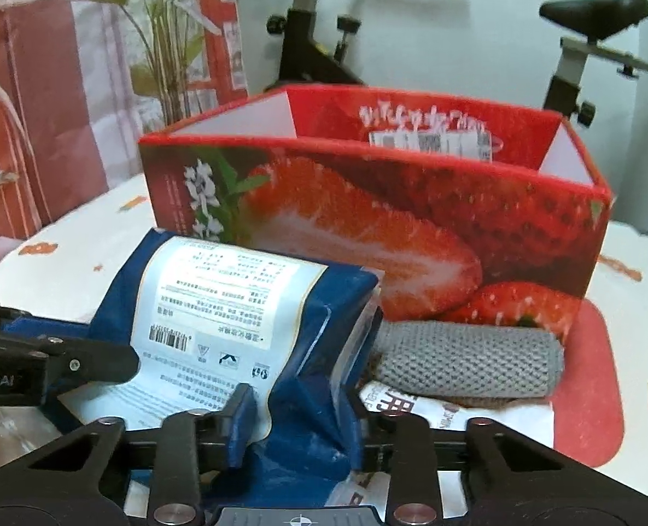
Q: Which is at a greater distance from the camera, the spot at x=623, y=207 or the grey knitted roll near x=467, y=360?
A: spot at x=623, y=207
Q: Which is at a greater distance from the camera, the spot at x=377, y=16 or the spot at x=505, y=443?
A: spot at x=377, y=16
Q: Which is at a greater distance from the camera, the spot at x=228, y=323 or the spot at x=389, y=169?
A: spot at x=389, y=169
Q: Which is at a greater distance from the camera, the spot at x=401, y=435 or the spot at x=586, y=347?
A: spot at x=586, y=347
Q: How far is the grey knitted roll near x=467, y=360 located from the spot at x=228, y=323? Report lengths in inches.
A: 5
